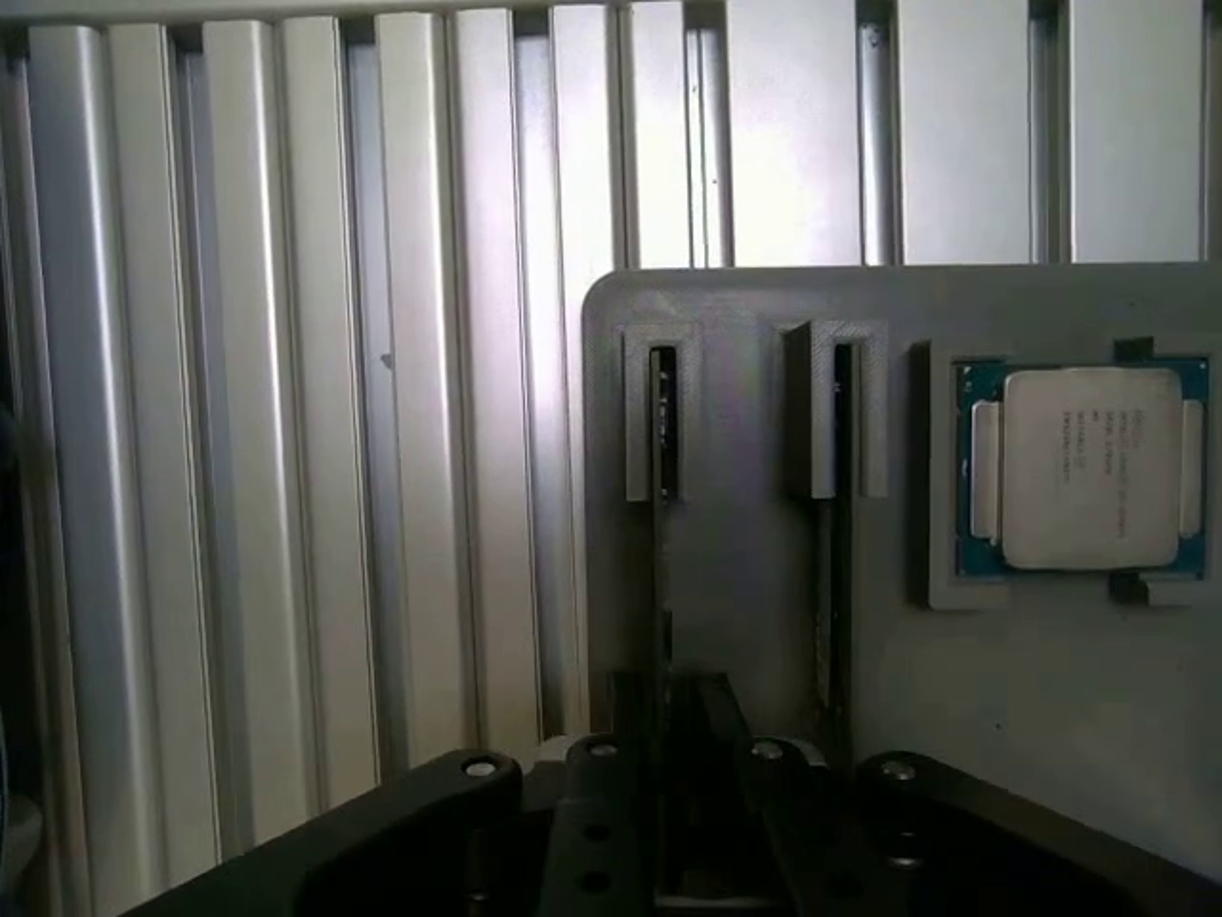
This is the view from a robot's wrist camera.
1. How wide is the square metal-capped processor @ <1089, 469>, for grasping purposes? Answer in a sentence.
A gripper closing on the square metal-capped processor @ <1089, 469> needs an opening of about 3.7 centimetres.
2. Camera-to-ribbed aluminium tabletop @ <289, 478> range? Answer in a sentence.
From where the picture was taken, the ribbed aluminium tabletop @ <289, 478> is about 17.4 centimetres away.
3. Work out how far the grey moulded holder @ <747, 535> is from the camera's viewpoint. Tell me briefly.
The grey moulded holder @ <747, 535> sits 16.8 centimetres from the camera.
